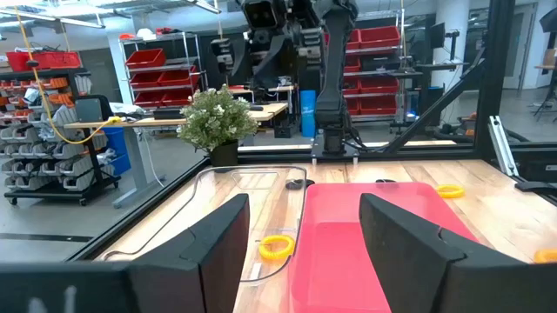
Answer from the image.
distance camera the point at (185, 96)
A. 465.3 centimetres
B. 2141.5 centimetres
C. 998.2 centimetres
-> A
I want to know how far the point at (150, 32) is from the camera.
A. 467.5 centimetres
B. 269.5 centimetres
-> A
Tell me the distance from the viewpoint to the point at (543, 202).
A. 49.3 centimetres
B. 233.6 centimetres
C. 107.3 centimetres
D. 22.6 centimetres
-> A
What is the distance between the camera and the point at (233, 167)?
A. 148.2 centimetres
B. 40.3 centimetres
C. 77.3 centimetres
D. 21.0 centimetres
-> C
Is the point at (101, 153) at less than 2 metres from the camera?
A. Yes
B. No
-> B
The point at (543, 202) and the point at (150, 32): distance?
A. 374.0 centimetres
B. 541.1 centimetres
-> B
